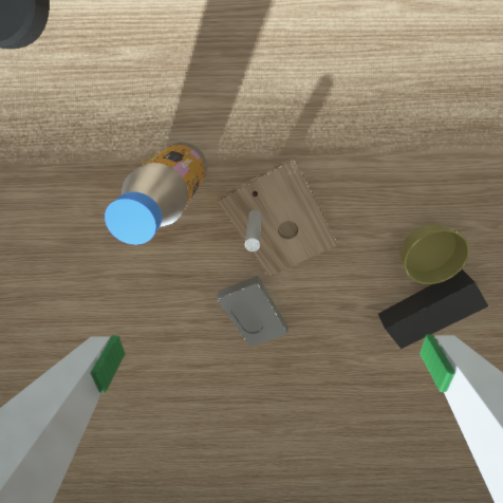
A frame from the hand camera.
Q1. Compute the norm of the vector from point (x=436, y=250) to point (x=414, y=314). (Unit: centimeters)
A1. 7.9

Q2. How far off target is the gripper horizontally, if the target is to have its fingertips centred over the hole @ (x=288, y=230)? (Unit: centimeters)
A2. 6.4

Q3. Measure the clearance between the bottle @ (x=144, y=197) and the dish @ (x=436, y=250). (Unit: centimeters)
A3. 22.6

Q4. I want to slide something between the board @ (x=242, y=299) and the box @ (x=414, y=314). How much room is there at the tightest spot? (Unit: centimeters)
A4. 11.9

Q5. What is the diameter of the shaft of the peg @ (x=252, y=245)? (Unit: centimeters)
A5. 1.3

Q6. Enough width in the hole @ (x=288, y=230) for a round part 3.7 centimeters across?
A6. Nope

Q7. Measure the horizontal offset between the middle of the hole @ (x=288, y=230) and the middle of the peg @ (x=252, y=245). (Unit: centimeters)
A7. 3.9

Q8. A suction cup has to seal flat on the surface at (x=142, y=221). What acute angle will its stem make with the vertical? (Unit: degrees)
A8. 0

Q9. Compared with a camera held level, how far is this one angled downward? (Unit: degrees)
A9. 60

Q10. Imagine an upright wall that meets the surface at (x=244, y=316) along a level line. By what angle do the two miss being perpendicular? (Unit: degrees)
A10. 1

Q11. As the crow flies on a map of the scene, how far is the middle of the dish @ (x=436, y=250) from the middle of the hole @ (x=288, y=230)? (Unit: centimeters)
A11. 16.5

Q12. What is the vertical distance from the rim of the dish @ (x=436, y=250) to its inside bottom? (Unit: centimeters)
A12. 1.9

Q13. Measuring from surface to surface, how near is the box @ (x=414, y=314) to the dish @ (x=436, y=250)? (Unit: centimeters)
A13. 1.6

